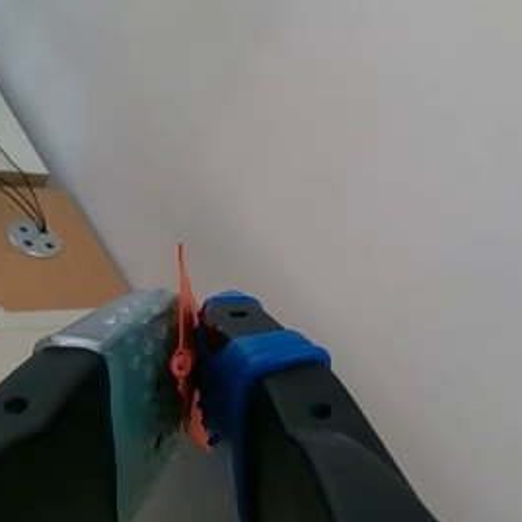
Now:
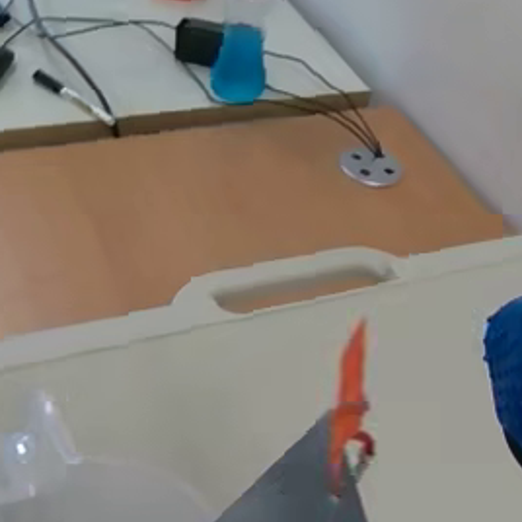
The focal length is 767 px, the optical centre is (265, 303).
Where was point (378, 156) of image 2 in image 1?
[42, 232]
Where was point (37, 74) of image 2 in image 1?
out of view
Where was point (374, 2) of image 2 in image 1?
[64, 103]
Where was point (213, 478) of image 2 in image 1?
out of view
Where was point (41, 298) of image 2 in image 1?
out of view
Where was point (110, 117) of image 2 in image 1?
out of view
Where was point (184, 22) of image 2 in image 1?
out of view
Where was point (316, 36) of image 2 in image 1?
[11, 117]
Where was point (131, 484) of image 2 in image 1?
out of view
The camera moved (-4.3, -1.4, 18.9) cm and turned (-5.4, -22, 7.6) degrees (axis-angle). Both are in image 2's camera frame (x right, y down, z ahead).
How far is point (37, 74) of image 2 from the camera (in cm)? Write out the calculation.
Match in image 1: out of view, so can't triangulate
Estimated depth ≈ 89.9 cm
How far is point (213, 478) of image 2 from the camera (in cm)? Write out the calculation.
Match in image 1: out of view, so can't triangulate
Estimated depth ≈ 31.7 cm
